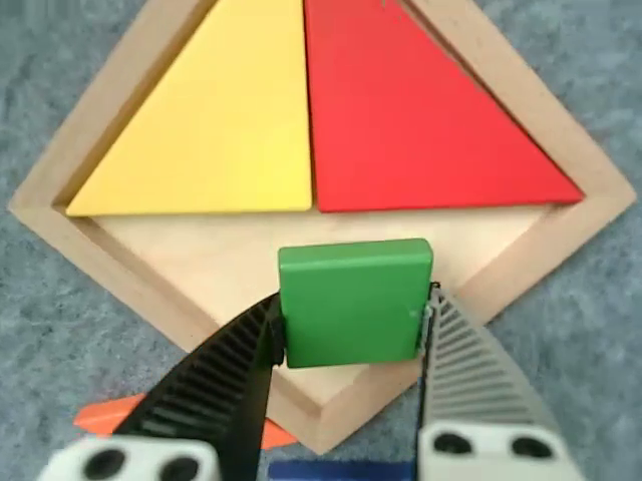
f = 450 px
Could a parallel gripper set to 3 in close around the green square? Yes or no?
yes
Please tell me the depth of the tray as seen from the camera. Report lengths in inches.
5.0 in
